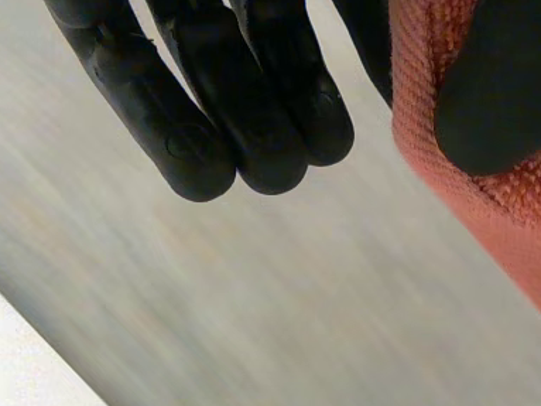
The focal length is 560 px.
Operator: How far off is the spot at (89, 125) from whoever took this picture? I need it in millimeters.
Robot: about 567 mm
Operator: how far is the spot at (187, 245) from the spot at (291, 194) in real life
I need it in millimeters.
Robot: about 116 mm
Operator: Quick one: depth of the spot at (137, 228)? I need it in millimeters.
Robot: about 567 mm
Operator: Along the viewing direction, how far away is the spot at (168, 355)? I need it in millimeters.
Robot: about 571 mm
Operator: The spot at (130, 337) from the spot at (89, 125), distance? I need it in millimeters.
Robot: about 214 mm
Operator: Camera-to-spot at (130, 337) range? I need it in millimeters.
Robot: about 573 mm
